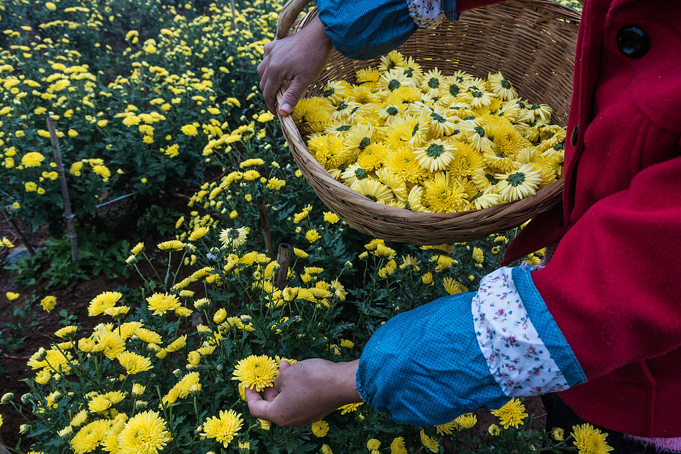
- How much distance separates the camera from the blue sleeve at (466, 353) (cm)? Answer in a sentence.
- The camera is separated from the blue sleeve at (466, 353) by 60.6 cm.
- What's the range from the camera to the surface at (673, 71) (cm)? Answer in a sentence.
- The distance between the lens and the surface at (673, 71) is 61.3 cm.
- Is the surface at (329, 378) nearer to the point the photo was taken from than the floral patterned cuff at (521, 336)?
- no
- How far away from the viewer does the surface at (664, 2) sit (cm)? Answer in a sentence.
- The camera sees the surface at (664, 2) at a depth of 62.6 cm.
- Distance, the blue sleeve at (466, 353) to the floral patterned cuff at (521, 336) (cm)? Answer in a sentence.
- The estimated distance from the floral patterned cuff at (521, 336) to the blue sleeve at (466, 353) is 6.7 cm.
